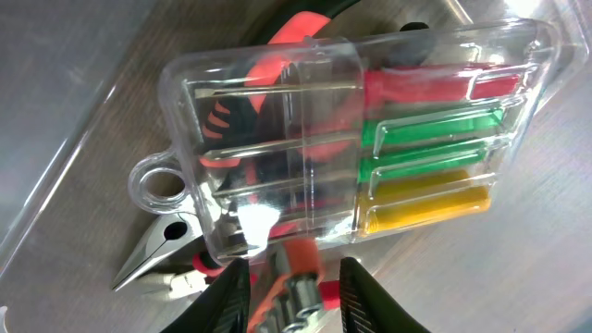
Is the distance from the camera to the spot at pixel (x=408, y=214) smaller than the distance from the camera to the spot at pixel (x=483, y=264)?
=> Yes
How far back from the lens is the spot at pixel (x=240, y=170)? In cm, please. Just the number.
=> 8.8
Please tell me the depth of the spot at pixel (x=210, y=82) as seen from the camera. In cm, please. Just the number.
=> 7.4
quick q: the spot at pixel (x=359, y=120) under 6.2 centimeters from the cam?
=> No
